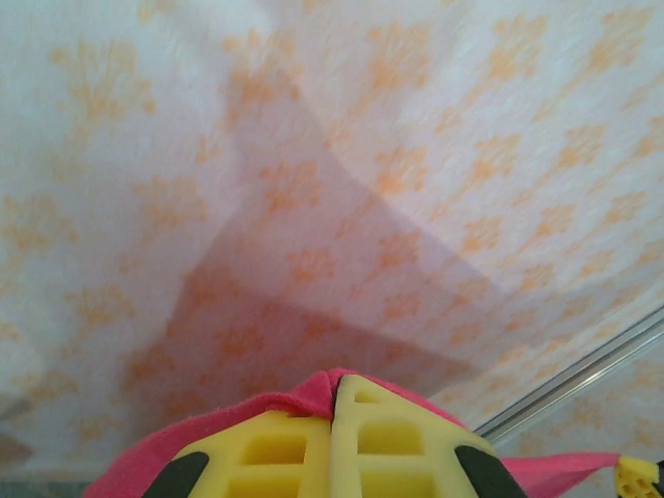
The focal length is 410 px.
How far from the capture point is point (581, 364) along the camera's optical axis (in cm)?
74.0

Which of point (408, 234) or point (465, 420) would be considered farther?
point (465, 420)

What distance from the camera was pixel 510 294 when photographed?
1.736 feet

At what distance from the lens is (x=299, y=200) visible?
1.106ft

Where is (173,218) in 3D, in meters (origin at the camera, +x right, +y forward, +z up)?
(-0.118, 0.314, 0.024)

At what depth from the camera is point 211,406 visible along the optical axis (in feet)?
1.655

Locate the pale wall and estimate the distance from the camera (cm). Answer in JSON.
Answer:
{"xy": [312, 156], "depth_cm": 31.3}

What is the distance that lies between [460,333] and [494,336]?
7.2 cm

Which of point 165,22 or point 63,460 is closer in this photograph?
point 165,22

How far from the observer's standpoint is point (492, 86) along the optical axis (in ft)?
1.041

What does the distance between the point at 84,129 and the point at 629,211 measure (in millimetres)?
560

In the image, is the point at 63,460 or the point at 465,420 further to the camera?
the point at 465,420

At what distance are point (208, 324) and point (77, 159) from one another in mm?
199

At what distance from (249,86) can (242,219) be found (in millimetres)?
108

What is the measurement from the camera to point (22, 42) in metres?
0.217

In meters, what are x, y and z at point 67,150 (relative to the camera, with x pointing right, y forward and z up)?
(-0.166, 0.260, 0.064)

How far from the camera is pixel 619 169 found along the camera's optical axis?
1.400 ft

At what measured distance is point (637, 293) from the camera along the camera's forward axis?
62.7cm
